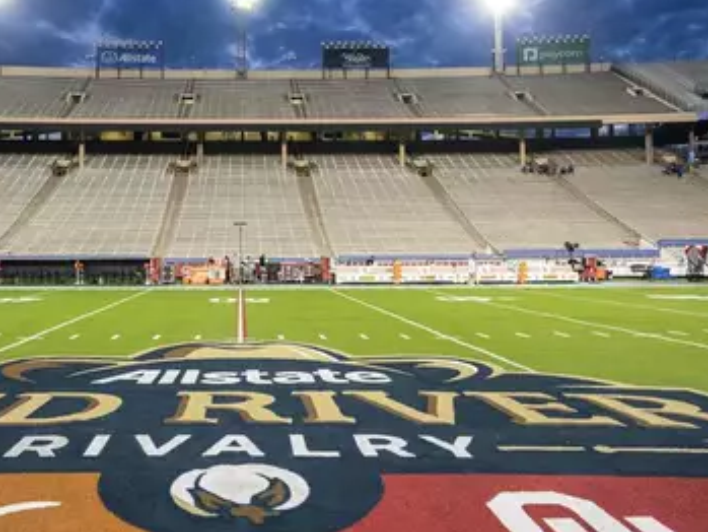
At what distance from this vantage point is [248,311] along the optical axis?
1974 cm

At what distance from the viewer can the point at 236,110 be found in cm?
5658

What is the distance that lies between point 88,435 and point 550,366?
7.46 m

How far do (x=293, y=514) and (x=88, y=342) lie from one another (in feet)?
30.8

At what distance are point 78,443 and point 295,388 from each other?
10.6ft

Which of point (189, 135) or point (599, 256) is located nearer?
point (599, 256)

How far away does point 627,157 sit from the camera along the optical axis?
61477mm

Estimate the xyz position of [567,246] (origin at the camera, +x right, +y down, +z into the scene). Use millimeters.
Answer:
(14167, -1450, 45394)

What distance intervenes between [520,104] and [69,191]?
42.5 metres

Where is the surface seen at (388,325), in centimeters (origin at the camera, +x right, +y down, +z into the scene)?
(77, 151, 1623)

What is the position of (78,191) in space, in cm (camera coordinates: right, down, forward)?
(-2280, -609, 4708)

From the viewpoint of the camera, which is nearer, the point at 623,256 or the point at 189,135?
the point at 623,256

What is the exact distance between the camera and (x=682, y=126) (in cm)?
6232

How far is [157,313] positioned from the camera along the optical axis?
1829 cm

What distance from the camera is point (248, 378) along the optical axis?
8.66 meters

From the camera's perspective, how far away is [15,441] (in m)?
5.29

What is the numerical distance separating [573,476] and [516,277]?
34958mm

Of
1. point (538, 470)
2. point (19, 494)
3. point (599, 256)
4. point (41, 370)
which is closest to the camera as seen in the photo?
point (19, 494)

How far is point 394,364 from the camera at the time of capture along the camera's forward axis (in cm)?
1027

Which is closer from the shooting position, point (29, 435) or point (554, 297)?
point (29, 435)

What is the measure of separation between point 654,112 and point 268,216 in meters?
36.7

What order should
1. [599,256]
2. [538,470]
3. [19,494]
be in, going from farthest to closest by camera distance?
[599,256] → [538,470] → [19,494]

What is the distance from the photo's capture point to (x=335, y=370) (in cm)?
953
